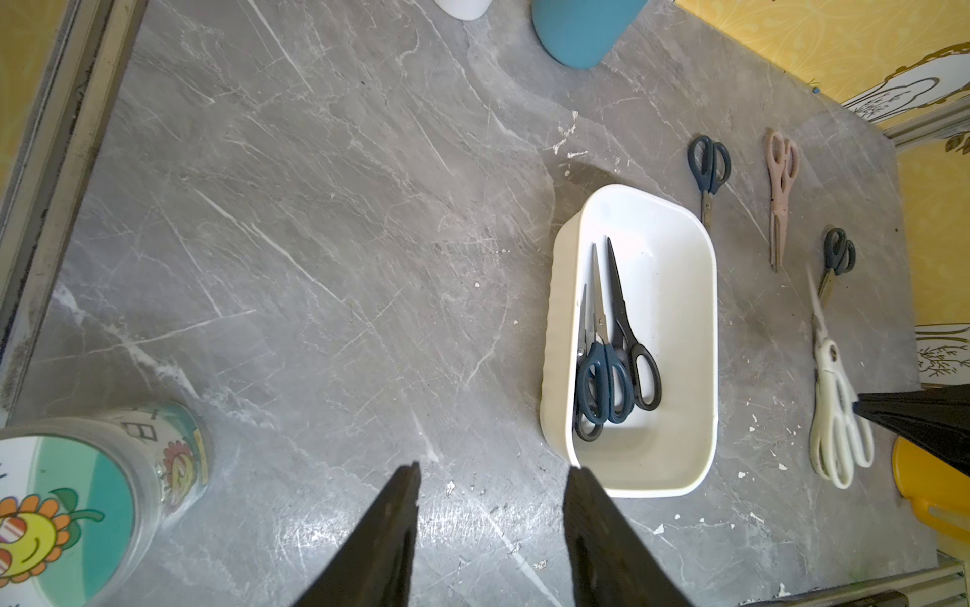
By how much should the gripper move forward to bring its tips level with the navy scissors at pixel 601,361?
Approximately 20.2 centimetres.
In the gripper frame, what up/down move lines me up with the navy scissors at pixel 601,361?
Down: 11.4 centimetres.
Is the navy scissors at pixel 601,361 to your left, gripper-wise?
No.
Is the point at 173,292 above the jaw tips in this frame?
Yes.
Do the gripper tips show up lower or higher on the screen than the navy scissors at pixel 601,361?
Lower.
